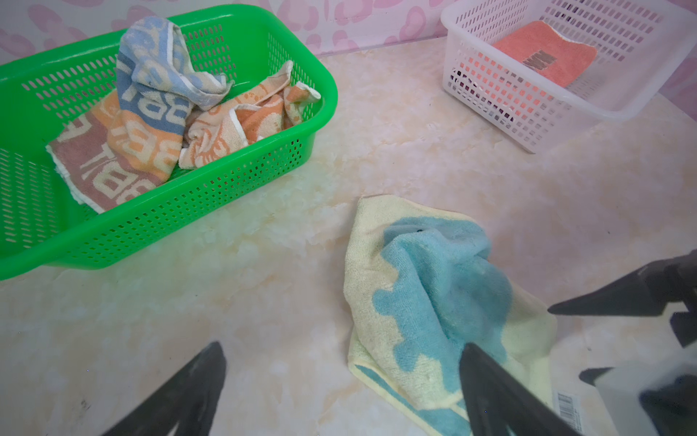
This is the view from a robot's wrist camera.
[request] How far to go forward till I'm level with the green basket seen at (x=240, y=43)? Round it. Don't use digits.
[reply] Thirty-nine centimetres
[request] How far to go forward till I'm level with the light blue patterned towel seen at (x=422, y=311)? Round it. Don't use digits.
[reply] Nine centimetres
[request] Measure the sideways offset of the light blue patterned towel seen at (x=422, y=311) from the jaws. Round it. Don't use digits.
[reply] Seven centimetres right
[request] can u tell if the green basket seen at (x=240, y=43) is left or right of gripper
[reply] Left
